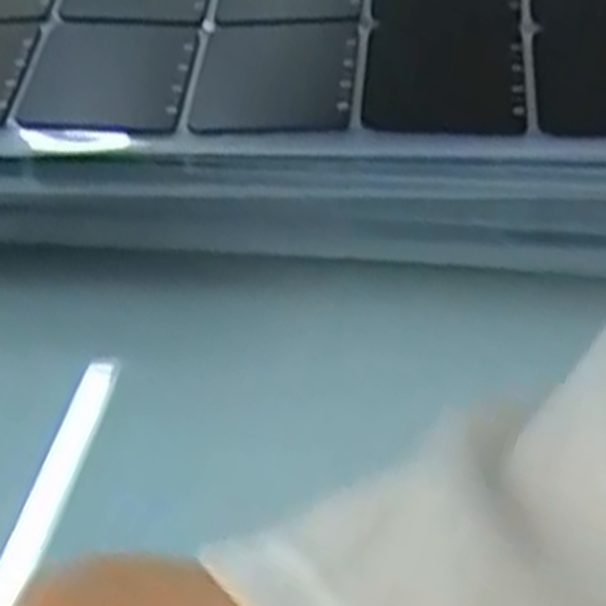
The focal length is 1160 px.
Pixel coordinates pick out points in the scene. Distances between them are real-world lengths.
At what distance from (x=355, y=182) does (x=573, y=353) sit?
93mm

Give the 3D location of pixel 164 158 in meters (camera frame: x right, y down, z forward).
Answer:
(-0.042, -0.043, 0.363)

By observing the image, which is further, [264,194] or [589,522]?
[264,194]

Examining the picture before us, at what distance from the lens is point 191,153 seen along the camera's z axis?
362 millimetres

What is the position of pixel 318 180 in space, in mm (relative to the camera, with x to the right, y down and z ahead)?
(5, -36, 356)

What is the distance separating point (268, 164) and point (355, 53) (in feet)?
0.173

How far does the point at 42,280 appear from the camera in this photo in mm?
400

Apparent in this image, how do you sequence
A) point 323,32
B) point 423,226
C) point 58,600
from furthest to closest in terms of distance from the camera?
1. point 323,32
2. point 423,226
3. point 58,600

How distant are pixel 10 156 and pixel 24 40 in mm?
50

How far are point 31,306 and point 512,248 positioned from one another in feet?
0.542

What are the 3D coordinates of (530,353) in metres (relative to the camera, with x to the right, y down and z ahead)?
(0.075, 0.017, 0.379)

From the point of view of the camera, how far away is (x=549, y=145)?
0.344m

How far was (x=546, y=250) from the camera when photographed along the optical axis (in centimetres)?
35.7

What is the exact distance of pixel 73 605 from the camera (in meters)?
0.200

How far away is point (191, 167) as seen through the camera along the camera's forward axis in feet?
1.197

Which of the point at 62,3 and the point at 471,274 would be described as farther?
the point at 62,3

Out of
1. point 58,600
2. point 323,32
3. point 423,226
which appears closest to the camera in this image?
point 58,600

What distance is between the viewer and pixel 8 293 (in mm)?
403

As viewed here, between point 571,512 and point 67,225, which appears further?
point 67,225

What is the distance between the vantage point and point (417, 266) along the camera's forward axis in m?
0.367

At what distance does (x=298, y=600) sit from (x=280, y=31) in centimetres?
24.5

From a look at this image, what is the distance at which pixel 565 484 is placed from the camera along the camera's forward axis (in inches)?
8.64
